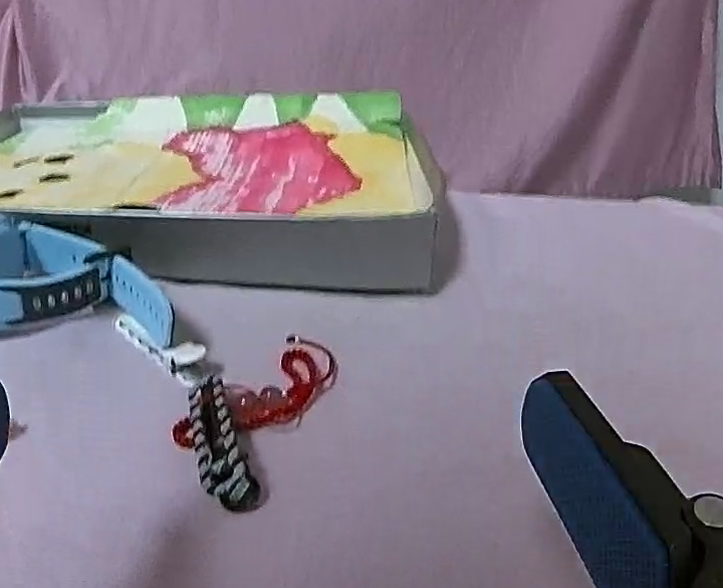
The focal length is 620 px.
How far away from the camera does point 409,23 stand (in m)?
1.01

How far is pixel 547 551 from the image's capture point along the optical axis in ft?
0.51

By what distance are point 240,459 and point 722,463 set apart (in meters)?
0.16

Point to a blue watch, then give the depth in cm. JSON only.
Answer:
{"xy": [23, 281], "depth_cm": 21.0}

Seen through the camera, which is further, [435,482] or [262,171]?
[262,171]

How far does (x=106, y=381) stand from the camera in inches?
8.16

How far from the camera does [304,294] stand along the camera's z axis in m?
0.27

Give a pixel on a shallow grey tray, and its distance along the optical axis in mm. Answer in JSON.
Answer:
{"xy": [154, 251], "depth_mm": 260}

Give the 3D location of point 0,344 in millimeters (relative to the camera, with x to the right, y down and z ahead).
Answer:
(-142, 24, 217)

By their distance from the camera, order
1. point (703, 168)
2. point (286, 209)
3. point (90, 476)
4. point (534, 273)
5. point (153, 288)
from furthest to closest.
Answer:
1. point (703, 168)
2. point (286, 209)
3. point (534, 273)
4. point (153, 288)
5. point (90, 476)

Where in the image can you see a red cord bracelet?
[298, 391]

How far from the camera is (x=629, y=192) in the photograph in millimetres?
1142

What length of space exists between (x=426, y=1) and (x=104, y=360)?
0.96 meters

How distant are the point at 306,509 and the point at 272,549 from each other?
1.8 cm

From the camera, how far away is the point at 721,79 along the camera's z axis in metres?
1.12

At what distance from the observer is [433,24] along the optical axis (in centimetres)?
100.7

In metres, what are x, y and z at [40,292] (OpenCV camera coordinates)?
(-0.122, 0.002, 0.215)

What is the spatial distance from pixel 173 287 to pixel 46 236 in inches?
2.43

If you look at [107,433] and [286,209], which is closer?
[107,433]

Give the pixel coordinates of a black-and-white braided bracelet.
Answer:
(219,444)

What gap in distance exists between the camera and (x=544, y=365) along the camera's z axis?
9.19 inches
